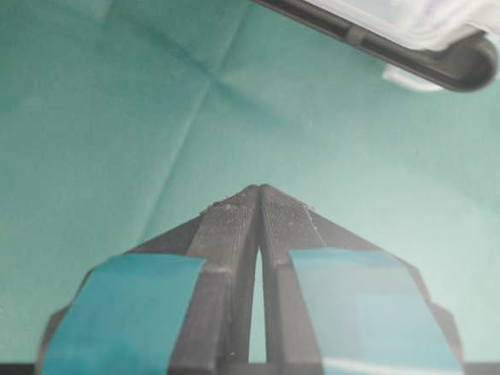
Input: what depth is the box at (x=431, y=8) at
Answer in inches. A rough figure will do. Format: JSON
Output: {"estimate_in": 5}
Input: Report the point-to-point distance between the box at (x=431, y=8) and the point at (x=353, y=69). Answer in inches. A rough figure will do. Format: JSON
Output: {"estimate_in": 6}
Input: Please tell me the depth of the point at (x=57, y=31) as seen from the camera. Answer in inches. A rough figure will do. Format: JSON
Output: {"estimate_in": 11}
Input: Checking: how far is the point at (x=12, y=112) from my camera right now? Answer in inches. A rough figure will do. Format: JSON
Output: {"estimate_in": 11}
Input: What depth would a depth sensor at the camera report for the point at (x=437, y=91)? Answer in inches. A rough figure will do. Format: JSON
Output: {"estimate_in": 11}
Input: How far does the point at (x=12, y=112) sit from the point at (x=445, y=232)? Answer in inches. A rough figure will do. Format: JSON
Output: {"estimate_in": 9}
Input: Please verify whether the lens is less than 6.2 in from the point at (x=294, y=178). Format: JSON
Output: {"estimate": false}
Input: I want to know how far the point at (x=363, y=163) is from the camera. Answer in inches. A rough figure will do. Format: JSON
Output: {"estimate_in": 11}
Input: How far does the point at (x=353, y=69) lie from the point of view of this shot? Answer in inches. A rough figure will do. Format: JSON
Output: {"estimate_in": 11}
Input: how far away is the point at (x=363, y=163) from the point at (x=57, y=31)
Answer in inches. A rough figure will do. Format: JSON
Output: {"estimate_in": 7}
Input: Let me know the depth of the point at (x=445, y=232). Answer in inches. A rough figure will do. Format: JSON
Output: {"estimate_in": 12}
